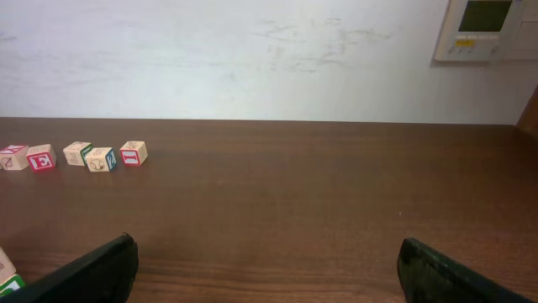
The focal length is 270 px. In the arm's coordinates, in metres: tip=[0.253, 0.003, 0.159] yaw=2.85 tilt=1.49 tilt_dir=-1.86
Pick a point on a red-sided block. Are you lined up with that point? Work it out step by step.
Red-sided block: at (134, 153)
Going straight down, the gripper lands: below the image
Gap right in the image ≈ -0.222 m
Gap up in the image ≈ 0.321 m
Image right, in the arm's axes = (cos(yaw), sin(yaw)) = (cos(2.85), sin(2.85)) = (-0.958, 0.287)
Image up, in the arm's axes = (-sin(yaw), cos(yaw)) = (-0.287, -0.958)
Move = gap right × image right + gap up × image up = -0.222 × (-0.958, 0.287) + 0.321 × (-0.287, -0.958) = (0.121, -0.371) m
New position = tip + move = (0.253, 0.003) + (0.121, -0.371) = (0.374, -0.368) m
Length of the move = √(0.121² + (-0.371)²) = 0.390 m
Lined up (within 0.02 m)? 0.390 ≥ 0.02, so no
